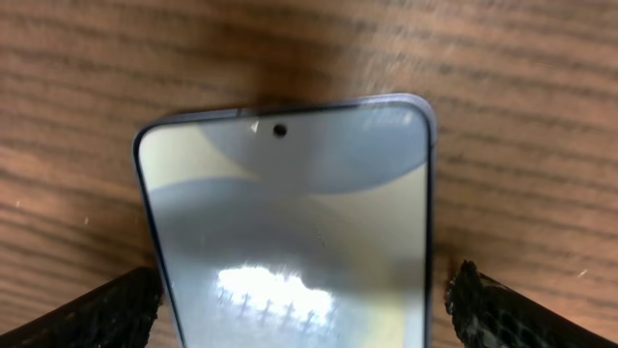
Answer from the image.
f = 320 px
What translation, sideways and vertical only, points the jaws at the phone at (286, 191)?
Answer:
Left: 0 inches, up: 1 inch
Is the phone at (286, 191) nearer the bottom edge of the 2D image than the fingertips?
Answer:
No
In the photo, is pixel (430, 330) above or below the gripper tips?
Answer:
Below
